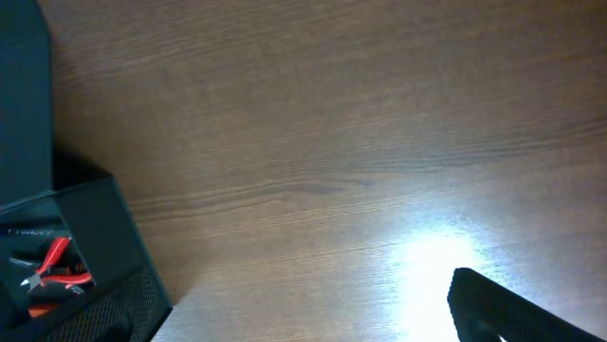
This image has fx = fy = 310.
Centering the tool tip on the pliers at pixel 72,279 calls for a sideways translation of 26.5 centimeters left.
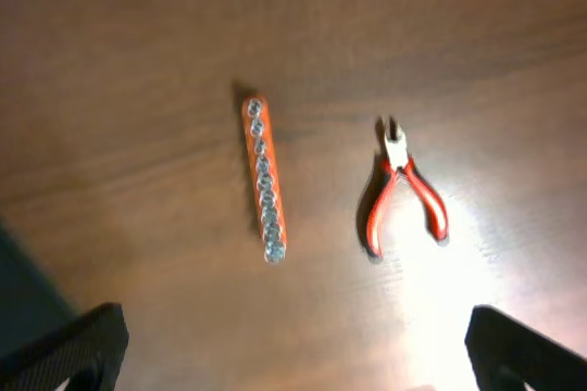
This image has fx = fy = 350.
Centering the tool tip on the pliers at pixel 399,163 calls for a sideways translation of 7.9 centimeters right.
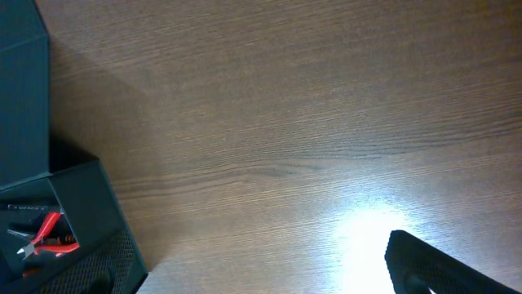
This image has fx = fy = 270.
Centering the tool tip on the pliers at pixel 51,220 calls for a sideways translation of 28.4 centimeters left.
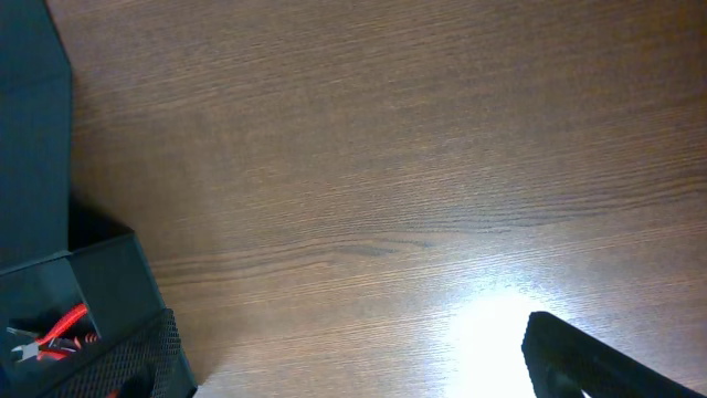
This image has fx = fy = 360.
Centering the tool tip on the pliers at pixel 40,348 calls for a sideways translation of 30.9 centimeters left.
